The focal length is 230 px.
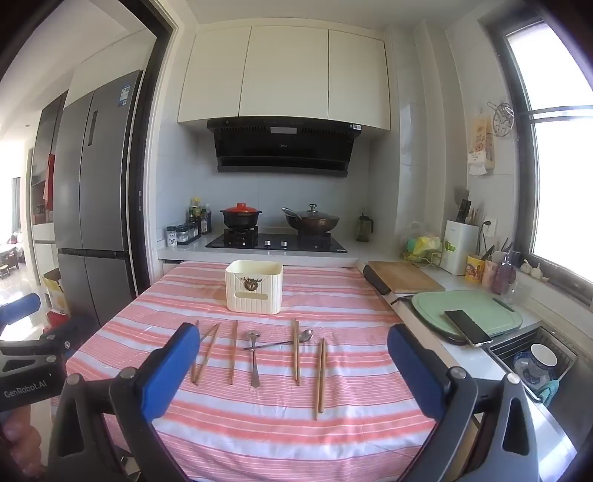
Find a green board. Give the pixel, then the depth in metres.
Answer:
(467, 307), 0.528 metres

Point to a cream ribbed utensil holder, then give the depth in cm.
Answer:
(254,291), 62.6 cm

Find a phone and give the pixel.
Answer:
(467, 327)

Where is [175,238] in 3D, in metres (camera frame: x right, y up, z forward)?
(-0.623, 0.097, 1.098)

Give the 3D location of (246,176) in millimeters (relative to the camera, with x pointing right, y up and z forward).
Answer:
(-324, 562, 1509)

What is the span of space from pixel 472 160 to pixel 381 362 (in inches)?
41.66

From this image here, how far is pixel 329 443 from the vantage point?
0.252 m

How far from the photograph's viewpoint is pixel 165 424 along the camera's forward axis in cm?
24.7

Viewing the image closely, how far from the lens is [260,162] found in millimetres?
1390

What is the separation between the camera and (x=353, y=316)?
0.651m

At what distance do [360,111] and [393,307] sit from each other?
1.072 meters

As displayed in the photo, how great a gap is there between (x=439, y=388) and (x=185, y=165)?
157.0 centimetres

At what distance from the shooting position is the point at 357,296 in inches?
30.96

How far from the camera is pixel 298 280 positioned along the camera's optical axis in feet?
2.990

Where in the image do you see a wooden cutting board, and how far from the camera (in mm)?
(406,280), 749 mm

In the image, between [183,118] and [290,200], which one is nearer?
[183,118]

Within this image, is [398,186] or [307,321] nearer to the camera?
[307,321]

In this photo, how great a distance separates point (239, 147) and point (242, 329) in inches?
45.94

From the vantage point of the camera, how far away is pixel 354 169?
1516mm

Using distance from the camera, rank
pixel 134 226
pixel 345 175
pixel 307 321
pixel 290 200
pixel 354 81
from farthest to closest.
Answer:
pixel 290 200, pixel 345 175, pixel 354 81, pixel 134 226, pixel 307 321

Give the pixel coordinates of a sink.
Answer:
(565,405)

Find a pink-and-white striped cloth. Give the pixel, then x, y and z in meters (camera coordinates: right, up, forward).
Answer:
(274, 437), at (-0.027, -0.272, 0.262)

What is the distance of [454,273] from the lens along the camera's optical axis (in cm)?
86.7
